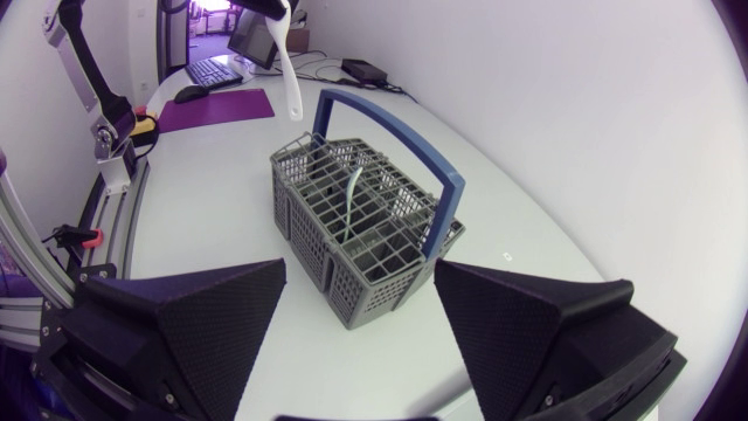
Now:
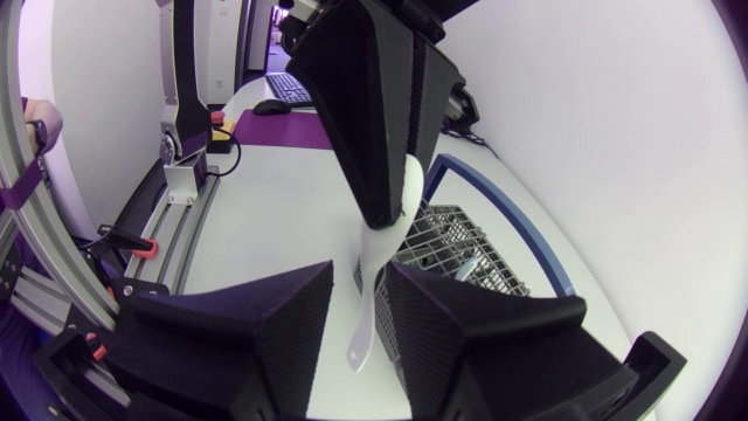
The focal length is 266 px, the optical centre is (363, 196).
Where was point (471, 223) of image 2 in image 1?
[372, 150]
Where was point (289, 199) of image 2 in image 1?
[212, 169]
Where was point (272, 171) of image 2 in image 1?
[196, 148]
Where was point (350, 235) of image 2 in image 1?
[268, 188]
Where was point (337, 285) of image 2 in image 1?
[262, 233]
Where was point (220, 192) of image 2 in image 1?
[151, 176]
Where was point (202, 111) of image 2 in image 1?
[120, 100]
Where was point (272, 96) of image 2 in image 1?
[191, 83]
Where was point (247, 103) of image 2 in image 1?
[169, 95]
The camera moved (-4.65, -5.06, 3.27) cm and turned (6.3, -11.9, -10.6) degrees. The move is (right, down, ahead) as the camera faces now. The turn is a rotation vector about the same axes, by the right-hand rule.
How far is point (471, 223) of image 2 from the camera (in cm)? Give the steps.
Same point in image 1: (372, 150)
Lens distortion: too large to triangulate
Depth by eye ≈ 33.7 cm
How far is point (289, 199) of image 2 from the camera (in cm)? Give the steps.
Same point in image 1: (212, 169)
Lens distortion: too large to triangulate
Depth by eye ≈ 48.8 cm
